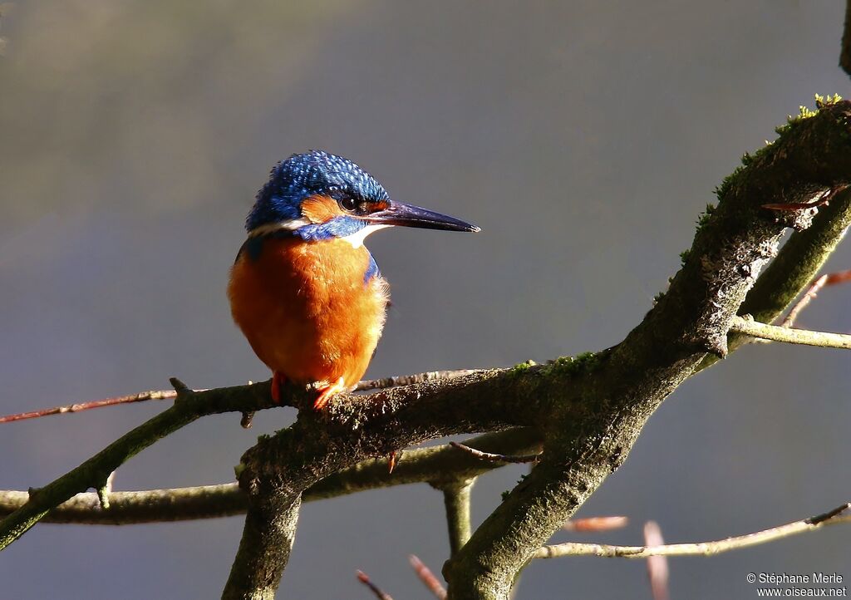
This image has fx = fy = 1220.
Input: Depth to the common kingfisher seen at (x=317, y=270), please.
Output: Its depth is about 447 millimeters.
